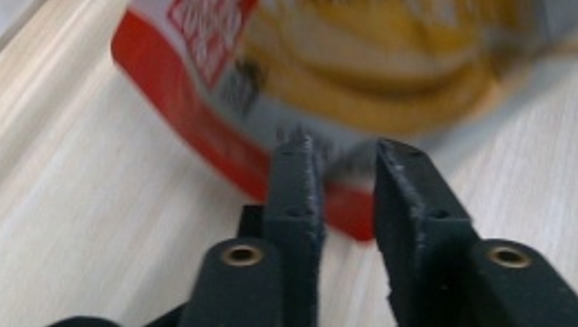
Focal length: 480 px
deeper of the point at (x=324, y=25) and the point at (x=486, y=184): the point at (x=486, y=184)
range offset the point at (x=151, y=184) behind the point at (x=441, y=250): 8.0 centimeters
the point at (x=18, y=217) depth estimate: 14.5 centimeters
